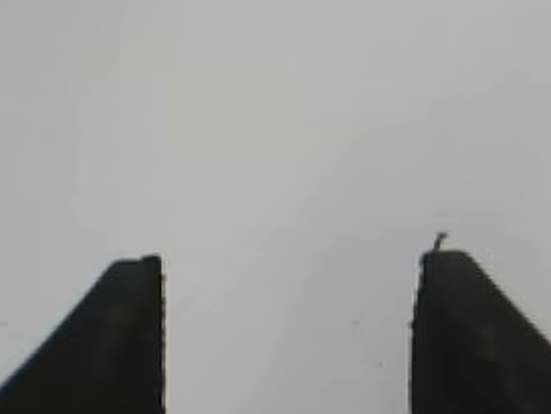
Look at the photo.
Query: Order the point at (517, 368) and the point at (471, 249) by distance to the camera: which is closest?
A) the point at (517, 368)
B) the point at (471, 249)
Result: A
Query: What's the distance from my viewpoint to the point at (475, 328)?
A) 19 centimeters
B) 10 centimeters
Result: B
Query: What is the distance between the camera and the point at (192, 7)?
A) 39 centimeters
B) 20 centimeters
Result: A
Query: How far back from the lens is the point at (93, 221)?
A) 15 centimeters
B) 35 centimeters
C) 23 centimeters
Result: B
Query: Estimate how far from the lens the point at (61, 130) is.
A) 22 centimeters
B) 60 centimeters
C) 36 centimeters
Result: C
